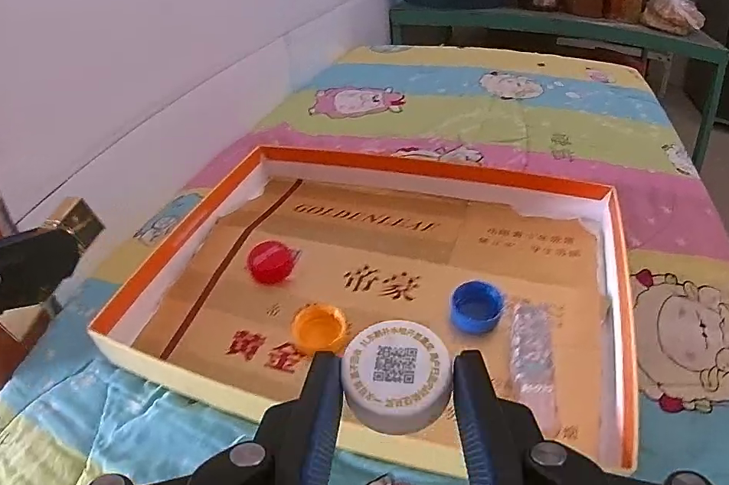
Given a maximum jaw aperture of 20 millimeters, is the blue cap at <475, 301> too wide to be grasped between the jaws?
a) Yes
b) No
a
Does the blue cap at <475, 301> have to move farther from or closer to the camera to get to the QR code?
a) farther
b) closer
b
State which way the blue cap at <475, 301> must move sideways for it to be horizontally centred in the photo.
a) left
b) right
a
